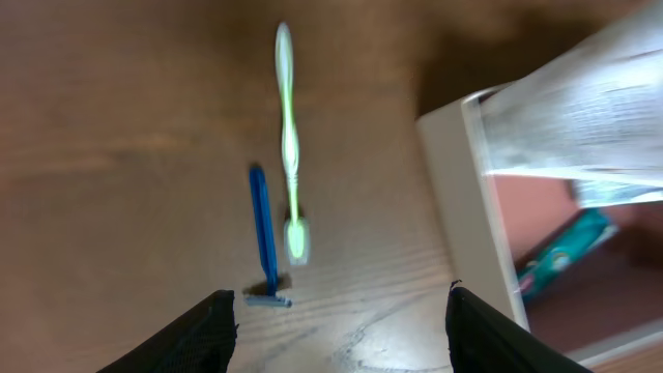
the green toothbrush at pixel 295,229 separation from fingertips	0.191 metres
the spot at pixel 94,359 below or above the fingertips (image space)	below
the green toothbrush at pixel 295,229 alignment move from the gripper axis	0.032 metres to the left, 0.084 metres down
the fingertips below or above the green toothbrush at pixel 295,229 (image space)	below
